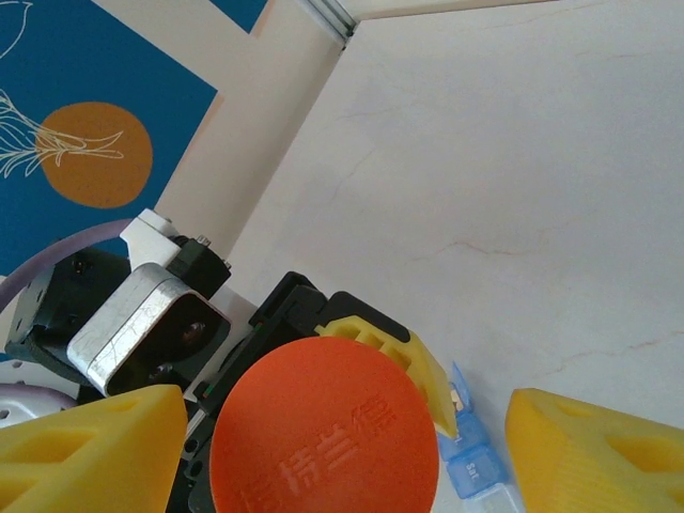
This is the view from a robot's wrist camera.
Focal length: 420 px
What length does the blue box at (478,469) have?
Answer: It comes to about 1.7 inches.
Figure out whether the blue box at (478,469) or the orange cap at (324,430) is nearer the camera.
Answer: The orange cap is nearer.
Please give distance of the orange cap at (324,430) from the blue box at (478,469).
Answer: Straight line: 11.6 inches.
